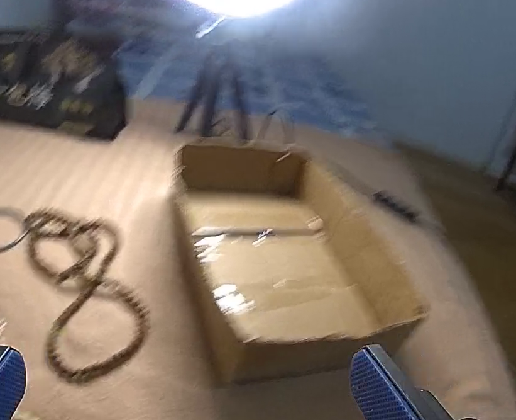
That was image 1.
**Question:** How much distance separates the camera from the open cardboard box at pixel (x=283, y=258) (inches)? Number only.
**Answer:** 15.1

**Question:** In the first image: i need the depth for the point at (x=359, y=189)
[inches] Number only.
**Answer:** 22.3

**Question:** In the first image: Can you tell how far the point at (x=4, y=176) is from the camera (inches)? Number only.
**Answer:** 15.2

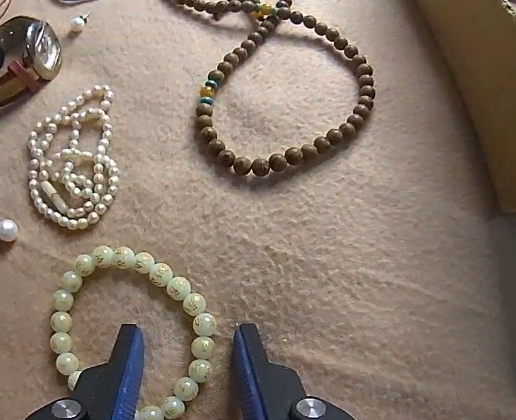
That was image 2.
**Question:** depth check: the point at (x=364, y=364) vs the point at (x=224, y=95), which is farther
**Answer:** point at (x=224, y=95)

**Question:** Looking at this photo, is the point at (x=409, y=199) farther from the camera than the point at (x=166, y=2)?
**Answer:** No.

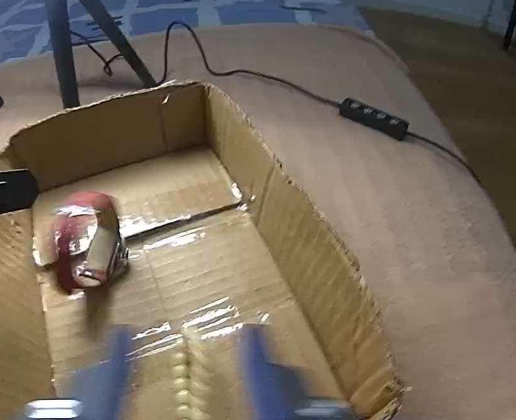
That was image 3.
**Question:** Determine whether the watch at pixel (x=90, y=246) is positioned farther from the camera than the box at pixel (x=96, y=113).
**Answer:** No.

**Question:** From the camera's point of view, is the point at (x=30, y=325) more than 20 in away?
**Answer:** No.

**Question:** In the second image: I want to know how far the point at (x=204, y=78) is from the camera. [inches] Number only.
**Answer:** 6.4

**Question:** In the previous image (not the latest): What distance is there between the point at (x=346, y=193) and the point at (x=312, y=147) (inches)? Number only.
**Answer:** 0.8

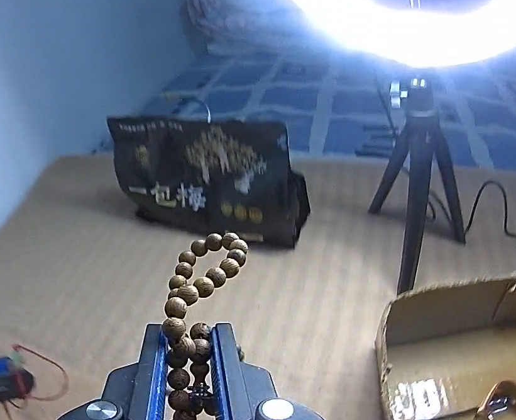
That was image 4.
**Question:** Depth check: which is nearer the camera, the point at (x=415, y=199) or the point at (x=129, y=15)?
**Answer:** point at (x=415, y=199)

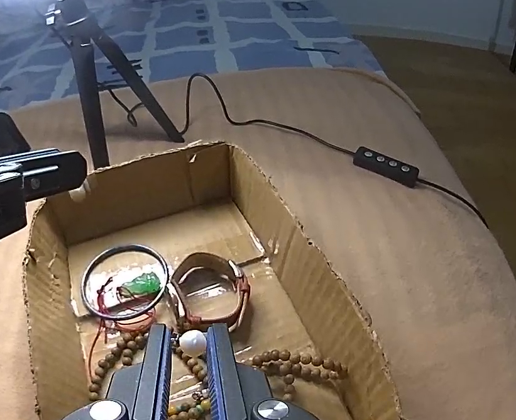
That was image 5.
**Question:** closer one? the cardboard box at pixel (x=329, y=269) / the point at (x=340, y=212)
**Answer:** cardboard box at pixel (x=329, y=269)

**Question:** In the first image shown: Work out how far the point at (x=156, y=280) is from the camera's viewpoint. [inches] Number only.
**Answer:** 12.7

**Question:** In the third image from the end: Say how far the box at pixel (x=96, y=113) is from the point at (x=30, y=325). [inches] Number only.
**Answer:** 6.3

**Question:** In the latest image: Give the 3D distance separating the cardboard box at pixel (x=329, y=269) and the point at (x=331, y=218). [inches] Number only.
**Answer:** 4.7

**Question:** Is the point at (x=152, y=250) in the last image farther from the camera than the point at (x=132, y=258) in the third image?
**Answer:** Yes.

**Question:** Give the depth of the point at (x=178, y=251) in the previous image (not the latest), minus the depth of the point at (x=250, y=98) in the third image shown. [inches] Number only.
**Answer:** 2.7

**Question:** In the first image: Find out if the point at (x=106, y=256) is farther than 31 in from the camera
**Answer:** No.

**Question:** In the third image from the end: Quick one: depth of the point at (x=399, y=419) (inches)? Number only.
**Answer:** 7.4

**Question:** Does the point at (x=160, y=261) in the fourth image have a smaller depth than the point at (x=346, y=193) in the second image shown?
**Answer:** No.

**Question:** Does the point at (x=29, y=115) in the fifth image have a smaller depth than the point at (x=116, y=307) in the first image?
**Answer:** No.

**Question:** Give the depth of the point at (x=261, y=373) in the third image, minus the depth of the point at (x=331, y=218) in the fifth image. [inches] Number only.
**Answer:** -9.6

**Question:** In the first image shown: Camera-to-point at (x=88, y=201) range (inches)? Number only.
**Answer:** 15.2

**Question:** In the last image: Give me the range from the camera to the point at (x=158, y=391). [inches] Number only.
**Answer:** 3.2

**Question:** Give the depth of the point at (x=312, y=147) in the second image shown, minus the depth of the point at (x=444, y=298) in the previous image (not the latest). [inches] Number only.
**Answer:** -5.7

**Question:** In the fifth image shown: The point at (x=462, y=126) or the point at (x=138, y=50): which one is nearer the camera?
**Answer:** point at (x=138, y=50)

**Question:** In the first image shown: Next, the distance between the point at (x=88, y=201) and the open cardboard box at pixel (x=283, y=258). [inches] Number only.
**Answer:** 8.5

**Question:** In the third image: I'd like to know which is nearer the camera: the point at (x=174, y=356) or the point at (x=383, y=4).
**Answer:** point at (x=174, y=356)

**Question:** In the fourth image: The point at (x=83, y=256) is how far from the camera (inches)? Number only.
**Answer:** 18.2

